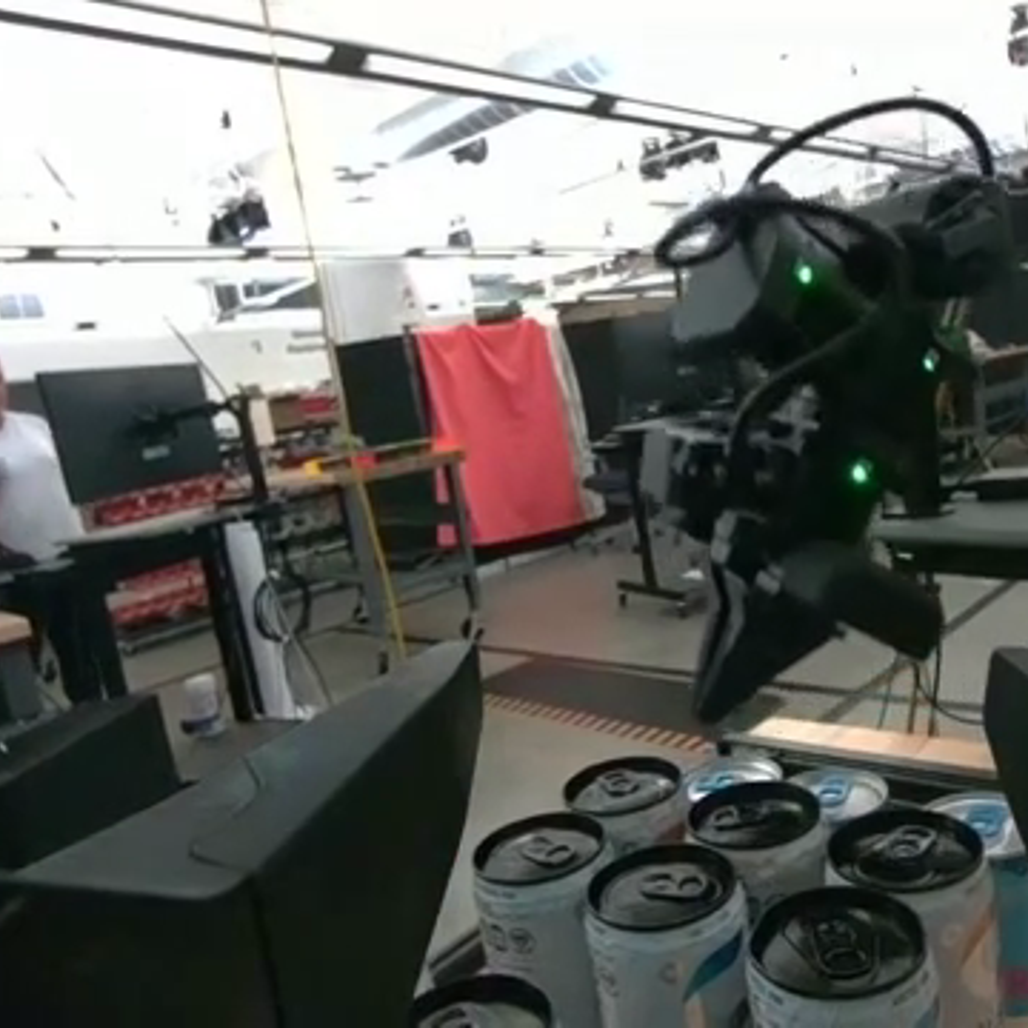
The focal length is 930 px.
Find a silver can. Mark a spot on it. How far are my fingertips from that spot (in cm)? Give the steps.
Where the fingertips would meet: at (736, 684), depth: about 11.0 cm
Silver can: at (843, 960), depth: about 27.2 cm
Forward = object depth - fingertip depth = 27.2 - 11.0 = 16.2 cm
Right of the fingertips: about 4.7 cm
Down from the fingertips: about 11.0 cm
Total distance = sqrt(forward^2 + right^2 + down^2) = sqrt(16.2^2 + 4.7^2 + 11.0^2) = 20.1 cm
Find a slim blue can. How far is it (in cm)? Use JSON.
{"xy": [1026, 983], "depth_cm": 35.5}
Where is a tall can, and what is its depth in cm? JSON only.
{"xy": [663, 903], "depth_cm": 31.8}
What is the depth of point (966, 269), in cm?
42.0
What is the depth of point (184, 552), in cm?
325.0
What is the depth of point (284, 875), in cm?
6.0
